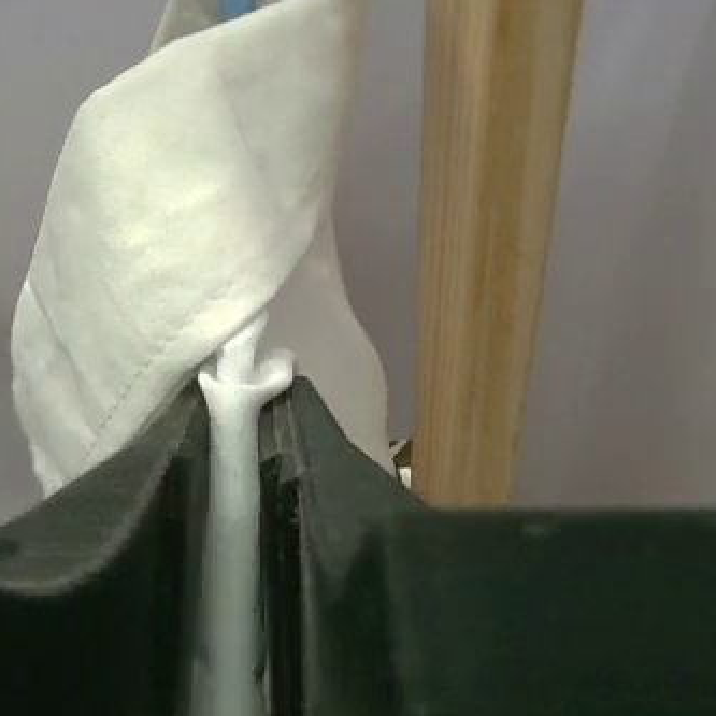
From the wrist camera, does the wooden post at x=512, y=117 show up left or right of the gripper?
right

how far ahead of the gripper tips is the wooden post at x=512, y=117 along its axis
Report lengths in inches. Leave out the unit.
1.8

